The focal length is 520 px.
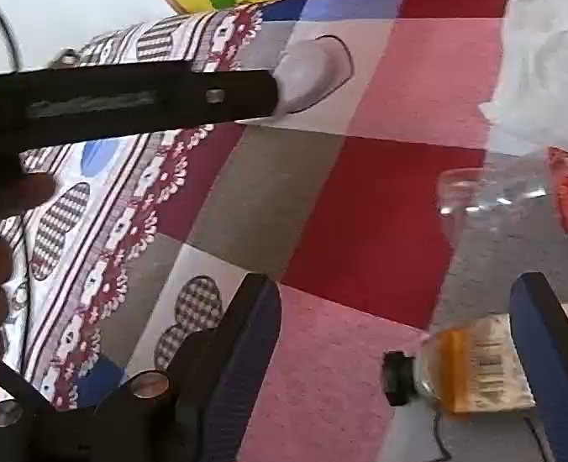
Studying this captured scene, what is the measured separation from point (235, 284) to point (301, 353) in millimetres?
54

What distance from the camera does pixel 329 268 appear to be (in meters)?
0.219

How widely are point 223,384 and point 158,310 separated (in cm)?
19.0

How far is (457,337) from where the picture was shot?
16.0 centimetres

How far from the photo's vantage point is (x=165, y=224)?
11.84 inches

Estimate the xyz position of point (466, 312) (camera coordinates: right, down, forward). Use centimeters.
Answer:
(6.3, 3.0, 17.5)

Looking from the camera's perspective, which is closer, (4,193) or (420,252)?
(4,193)

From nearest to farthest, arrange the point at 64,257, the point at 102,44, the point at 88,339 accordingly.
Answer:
the point at 88,339 → the point at 64,257 → the point at 102,44

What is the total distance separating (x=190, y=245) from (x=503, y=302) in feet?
0.555

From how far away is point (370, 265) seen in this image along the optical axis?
20.8cm

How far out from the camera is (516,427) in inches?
5.75

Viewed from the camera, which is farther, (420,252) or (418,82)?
(418,82)

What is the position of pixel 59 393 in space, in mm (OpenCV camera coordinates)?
(-144, 104, 293)

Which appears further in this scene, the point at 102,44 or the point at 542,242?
the point at 102,44

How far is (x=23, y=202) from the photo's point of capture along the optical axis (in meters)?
0.157

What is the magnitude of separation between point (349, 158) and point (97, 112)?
0.141m

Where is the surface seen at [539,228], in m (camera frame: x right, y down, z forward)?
(0.091, 0.001, 0.171)

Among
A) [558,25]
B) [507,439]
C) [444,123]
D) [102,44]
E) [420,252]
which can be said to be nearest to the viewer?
[558,25]

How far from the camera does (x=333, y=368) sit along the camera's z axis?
0.196 meters

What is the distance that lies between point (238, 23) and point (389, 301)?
0.805 feet

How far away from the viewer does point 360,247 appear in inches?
8.45

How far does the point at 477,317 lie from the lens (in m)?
0.171

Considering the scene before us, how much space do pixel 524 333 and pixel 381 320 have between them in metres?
0.091
